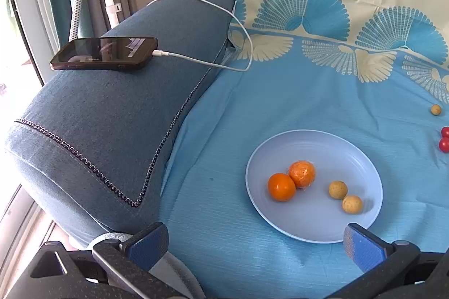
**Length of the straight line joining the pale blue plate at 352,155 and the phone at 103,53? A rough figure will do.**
~41 centimeters

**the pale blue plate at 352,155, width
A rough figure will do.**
I'd estimate 20 centimeters.

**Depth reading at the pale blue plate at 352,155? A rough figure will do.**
Its depth is about 41 centimeters.

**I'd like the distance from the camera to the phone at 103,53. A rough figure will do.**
Its depth is about 31 centimeters.

